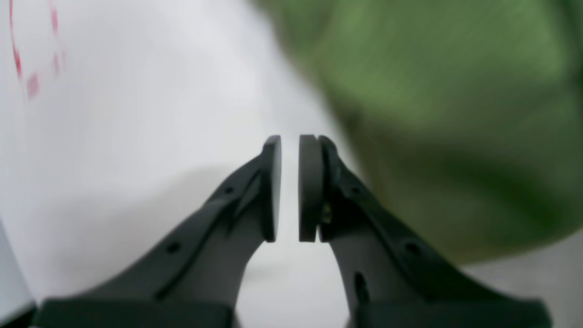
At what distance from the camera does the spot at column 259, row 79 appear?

18.8 cm

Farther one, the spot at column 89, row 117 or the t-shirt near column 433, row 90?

the spot at column 89, row 117

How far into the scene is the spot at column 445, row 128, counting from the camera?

15.5 cm

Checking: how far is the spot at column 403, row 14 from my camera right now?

15.2 cm

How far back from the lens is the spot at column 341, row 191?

8.5 cm

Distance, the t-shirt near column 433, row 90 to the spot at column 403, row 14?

5.1 cm

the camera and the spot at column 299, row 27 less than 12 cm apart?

no

